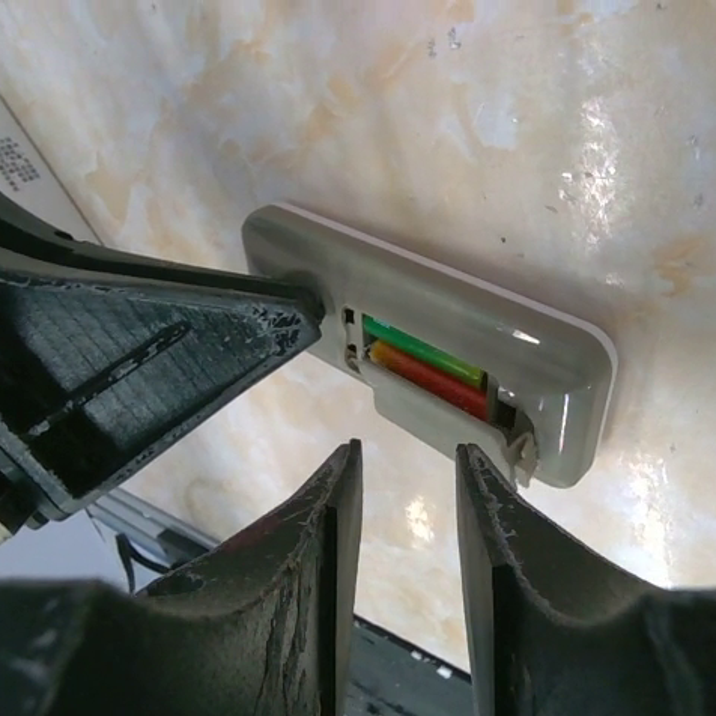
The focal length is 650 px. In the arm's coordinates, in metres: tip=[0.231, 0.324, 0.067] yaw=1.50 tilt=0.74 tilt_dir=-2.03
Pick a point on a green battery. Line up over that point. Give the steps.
Green battery: at (414, 346)
Spot straight below the gripper: (492, 389)
Gap right in the image ≈ -0.029 m
Gap up in the image ≈ 0.000 m
Image right, in the arm's axes = (cos(yaw), sin(yaw)) = (cos(1.50), sin(1.50)) = (0.071, 0.997)
Image up, in the arm's axes = (-sin(yaw), cos(yaw)) = (-0.997, 0.071)
Move = gap right · image right + gap up · image up = -0.029 · (0.071, 0.997) + 0.000 · (-0.997, 0.071) = (-0.002, -0.029) m
Target = tip + move = (0.231, 0.324) + (-0.002, -0.029) = (0.229, 0.295) m
Distance to move = √((-0.002)² + (-0.029)²) = 0.029 m
Lined up before moving (within 0.02 m)? 0.029 ≥ 0.02, so no
